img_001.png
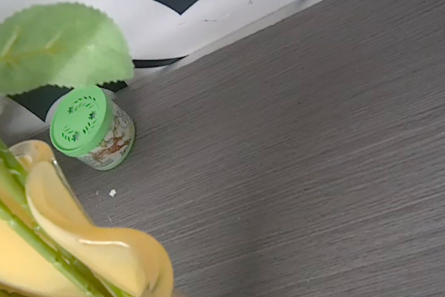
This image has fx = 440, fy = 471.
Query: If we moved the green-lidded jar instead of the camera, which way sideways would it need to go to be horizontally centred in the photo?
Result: right
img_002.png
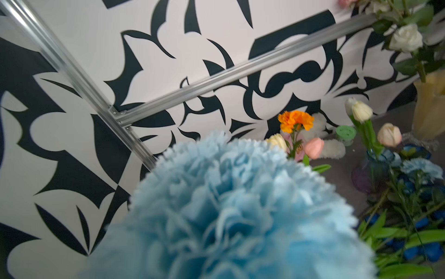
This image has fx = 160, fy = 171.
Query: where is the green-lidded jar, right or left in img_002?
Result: right
